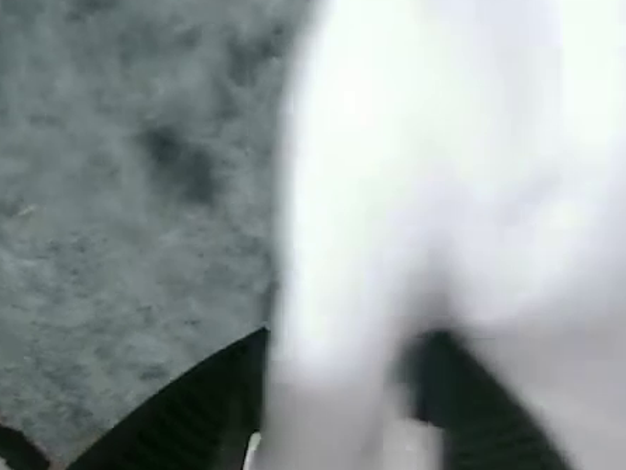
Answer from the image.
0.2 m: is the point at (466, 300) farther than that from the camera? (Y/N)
N
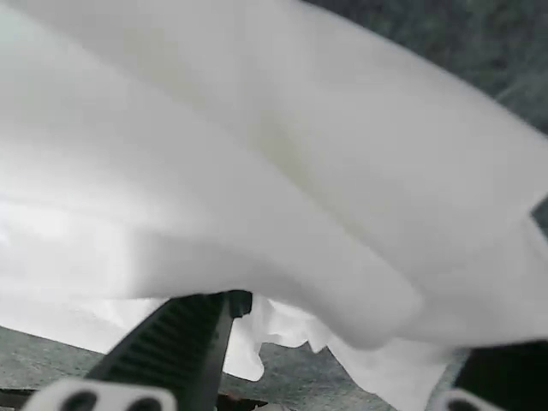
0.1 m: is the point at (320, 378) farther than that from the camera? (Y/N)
Y
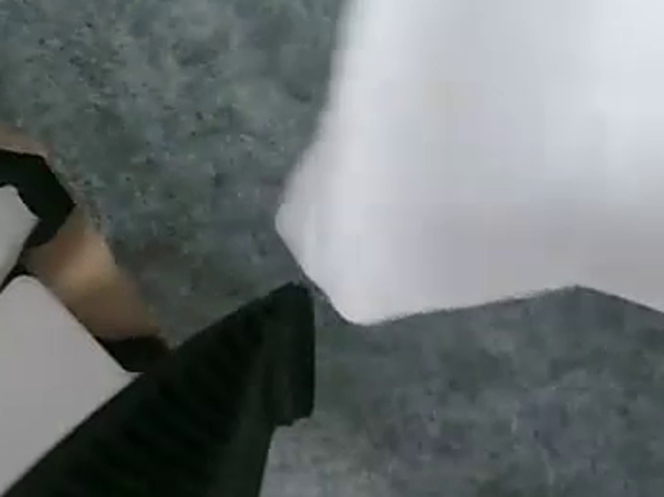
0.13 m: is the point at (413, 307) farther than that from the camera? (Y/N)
Y
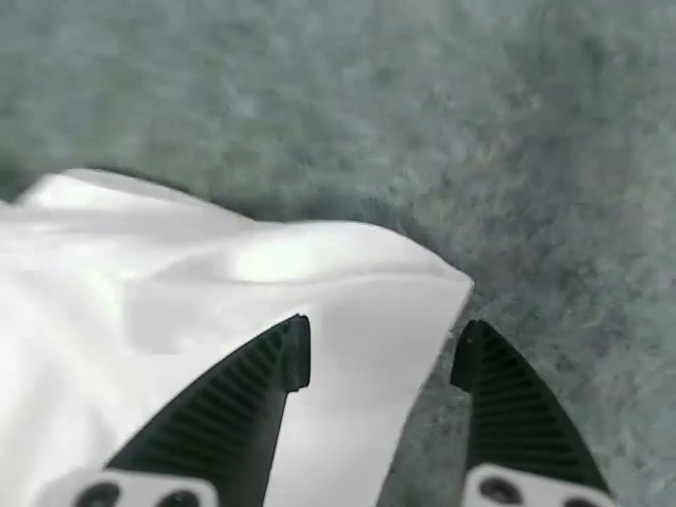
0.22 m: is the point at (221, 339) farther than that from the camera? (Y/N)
N
